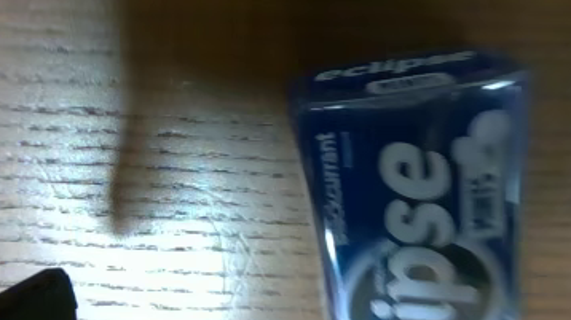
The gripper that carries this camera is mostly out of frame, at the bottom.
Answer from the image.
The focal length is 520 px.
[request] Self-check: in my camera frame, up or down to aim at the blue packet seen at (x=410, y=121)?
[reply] up
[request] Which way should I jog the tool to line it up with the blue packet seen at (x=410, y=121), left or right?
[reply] right
